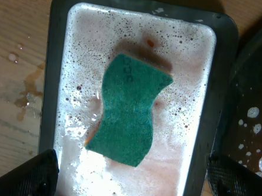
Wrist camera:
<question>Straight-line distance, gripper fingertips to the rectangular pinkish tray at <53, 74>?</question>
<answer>15.3 centimetres</answer>
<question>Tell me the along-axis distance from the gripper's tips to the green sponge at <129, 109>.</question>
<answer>11.1 centimetres</answer>
